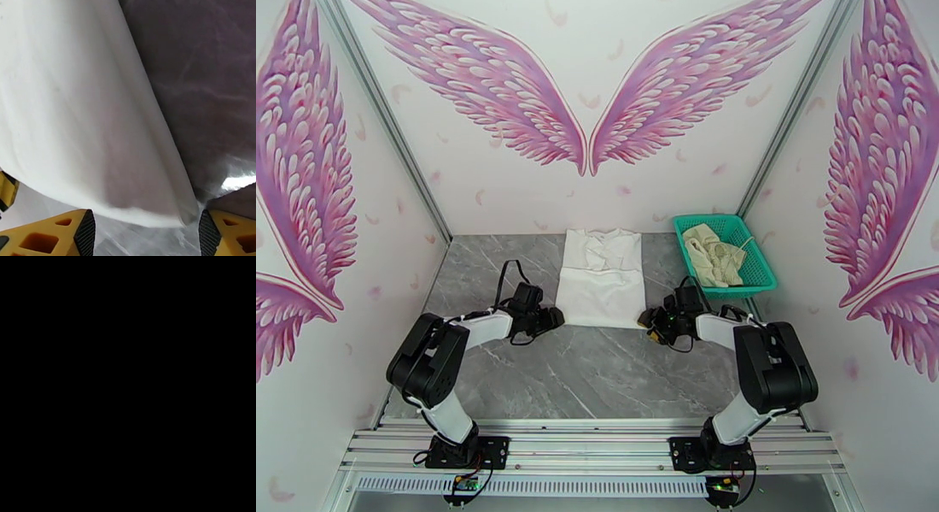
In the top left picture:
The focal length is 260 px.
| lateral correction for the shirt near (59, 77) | Left |
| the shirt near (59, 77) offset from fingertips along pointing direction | 2.2 cm |
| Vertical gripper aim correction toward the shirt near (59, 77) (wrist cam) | Up |
